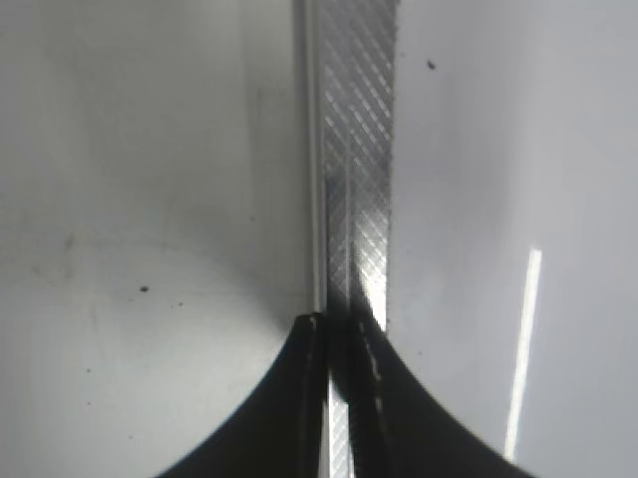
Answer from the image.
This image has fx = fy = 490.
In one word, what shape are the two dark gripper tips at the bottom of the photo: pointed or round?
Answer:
Pointed
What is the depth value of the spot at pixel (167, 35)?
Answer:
100 mm
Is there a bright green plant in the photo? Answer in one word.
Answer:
No
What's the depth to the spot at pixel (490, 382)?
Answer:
144 mm
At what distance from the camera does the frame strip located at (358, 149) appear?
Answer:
109 mm
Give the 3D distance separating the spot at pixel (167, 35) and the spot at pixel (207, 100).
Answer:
14 mm
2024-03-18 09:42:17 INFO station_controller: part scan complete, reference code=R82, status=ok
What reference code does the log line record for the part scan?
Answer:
The code is R82
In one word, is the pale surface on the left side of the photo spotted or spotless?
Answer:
Spotted
